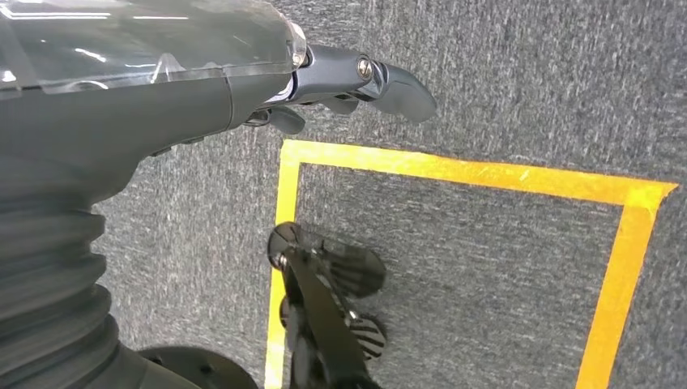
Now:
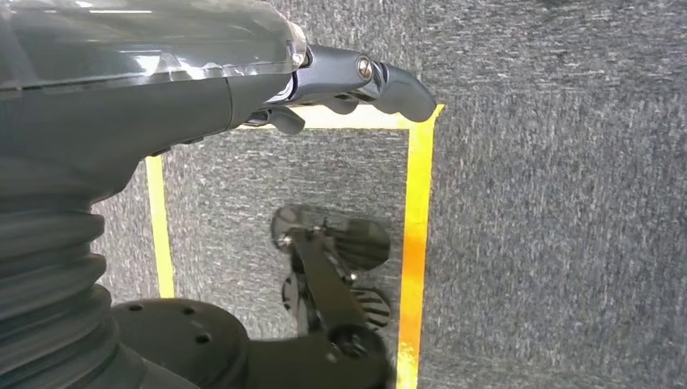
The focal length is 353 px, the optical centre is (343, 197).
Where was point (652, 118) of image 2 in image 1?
out of view
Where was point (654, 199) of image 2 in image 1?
out of view
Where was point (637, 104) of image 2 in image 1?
out of view
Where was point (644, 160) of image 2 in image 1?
out of view
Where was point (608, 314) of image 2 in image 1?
out of view
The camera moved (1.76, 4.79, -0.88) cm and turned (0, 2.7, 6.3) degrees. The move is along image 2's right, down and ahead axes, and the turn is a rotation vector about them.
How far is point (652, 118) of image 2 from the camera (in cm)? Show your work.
In image 1: out of view, so can't triangulate
Estimated depth ≈ 33.2 cm
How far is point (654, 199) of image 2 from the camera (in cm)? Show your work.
In image 1: out of view, so can't triangulate
Estimated depth ≈ 34.3 cm
